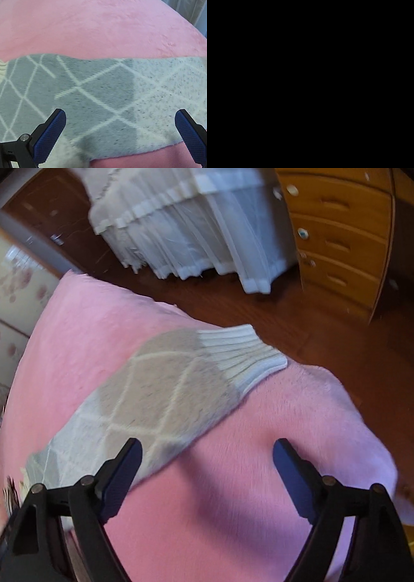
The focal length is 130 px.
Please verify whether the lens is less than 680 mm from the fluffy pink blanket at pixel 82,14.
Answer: yes
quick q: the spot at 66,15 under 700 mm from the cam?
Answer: yes
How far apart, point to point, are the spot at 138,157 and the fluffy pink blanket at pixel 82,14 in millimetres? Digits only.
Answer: 346
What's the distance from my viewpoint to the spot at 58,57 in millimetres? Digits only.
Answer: 226
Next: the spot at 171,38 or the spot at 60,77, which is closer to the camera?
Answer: spot at 60,77
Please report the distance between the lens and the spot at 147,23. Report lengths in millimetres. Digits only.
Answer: 273
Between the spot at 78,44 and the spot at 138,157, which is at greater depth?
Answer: spot at 78,44
